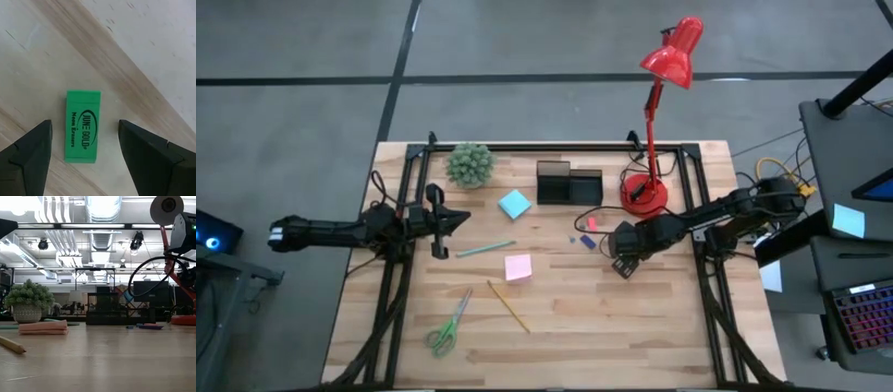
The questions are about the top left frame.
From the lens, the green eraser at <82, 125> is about 0.105 metres away.
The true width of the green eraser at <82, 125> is 0.019 metres.
